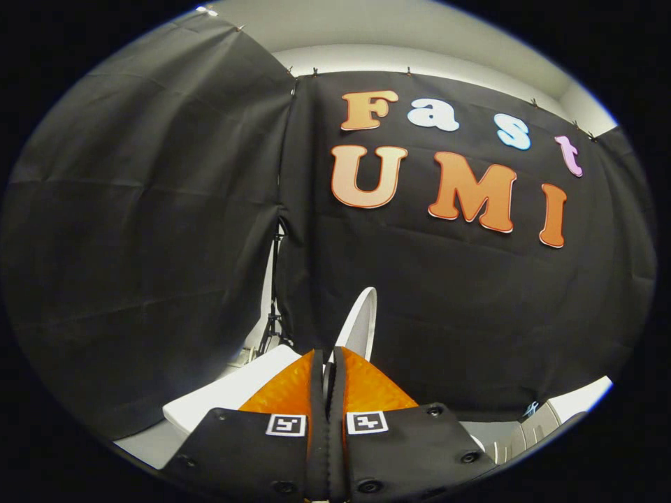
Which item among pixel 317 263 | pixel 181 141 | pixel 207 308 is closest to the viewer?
pixel 181 141

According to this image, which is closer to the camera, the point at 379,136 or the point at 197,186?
the point at 197,186

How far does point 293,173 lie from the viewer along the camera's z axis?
1194mm

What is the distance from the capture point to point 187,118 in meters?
0.502

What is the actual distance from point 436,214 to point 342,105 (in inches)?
34.64

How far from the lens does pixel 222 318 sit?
3.231 feet

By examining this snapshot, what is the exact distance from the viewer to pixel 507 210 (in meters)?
0.740

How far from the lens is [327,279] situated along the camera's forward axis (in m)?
1.212

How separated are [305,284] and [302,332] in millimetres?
397

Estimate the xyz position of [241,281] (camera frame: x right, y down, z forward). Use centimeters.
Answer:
(-48.6, 17.6, 108.8)

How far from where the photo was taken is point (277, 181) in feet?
3.893

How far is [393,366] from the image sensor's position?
101.8 cm

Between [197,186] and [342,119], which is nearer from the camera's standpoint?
[197,186]

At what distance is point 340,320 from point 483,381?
0.927m

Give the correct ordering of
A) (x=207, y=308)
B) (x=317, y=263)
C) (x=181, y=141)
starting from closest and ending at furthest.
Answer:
1. (x=181, y=141)
2. (x=207, y=308)
3. (x=317, y=263)

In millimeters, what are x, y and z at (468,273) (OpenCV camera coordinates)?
(572, 105, 840)

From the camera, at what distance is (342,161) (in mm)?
1077

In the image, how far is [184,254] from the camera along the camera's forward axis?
2.312 feet

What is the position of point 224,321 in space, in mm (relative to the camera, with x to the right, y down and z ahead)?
(-569, 413, 1002)

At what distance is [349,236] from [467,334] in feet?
2.637

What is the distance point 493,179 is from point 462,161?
17.1cm

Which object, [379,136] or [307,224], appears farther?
[307,224]

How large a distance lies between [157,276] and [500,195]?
1.391m
